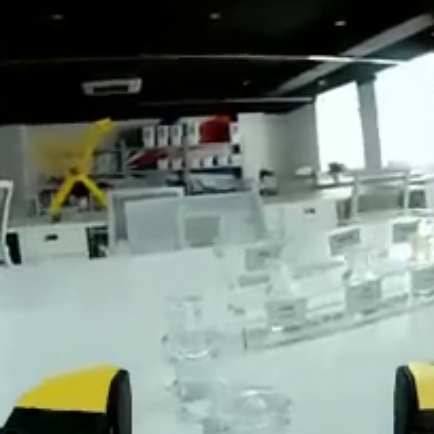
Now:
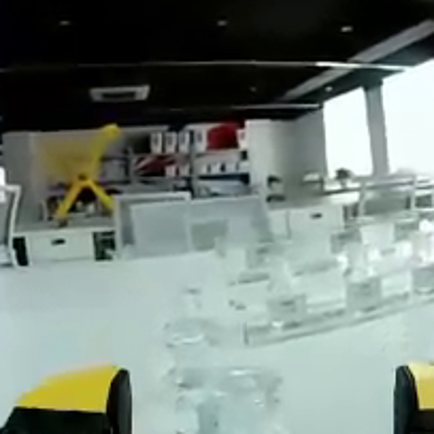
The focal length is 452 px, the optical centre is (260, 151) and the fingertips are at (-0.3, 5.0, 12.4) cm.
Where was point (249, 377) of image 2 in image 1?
[259, 397]
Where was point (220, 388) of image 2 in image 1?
[229, 410]
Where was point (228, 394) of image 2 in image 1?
[238, 417]
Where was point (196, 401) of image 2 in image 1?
[200, 414]
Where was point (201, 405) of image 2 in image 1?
[206, 419]
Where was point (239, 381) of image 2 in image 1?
[249, 403]
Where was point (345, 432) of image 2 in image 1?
out of view
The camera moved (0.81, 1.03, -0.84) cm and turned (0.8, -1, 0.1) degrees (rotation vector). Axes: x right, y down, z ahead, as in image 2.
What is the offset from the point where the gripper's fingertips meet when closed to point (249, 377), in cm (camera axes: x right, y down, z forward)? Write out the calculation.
In image 1: (259, 397)
Lens distortion: too large to triangulate
Estimated depth ≈ 20.7 cm
Right of the camera ≈ -0.6 cm
Down from the camera ≈ 11.4 cm
From the fingertips = (right, down, depth) - fingertips = (-0.6, 11.4, 20.7) - (-0.3, 5.0, 12.4) = (-0.3, 6.4, 8.3) cm
Is that point where the fingertips would close? no
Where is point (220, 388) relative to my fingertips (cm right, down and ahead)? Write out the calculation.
In image 1: (229, 410)
Lens distortion: too large to triangulate
Estimated depth ≈ 20.1 cm
Right of the camera ≈ -2.0 cm
Down from the camera ≈ 11.7 cm
From the fingertips = (right, down, depth) - fingertips = (-2.0, 11.7, 20.1) - (-0.3, 5.0, 12.4) = (-1.7, 6.7, 7.7) cm
Is that point where the fingertips would close? no
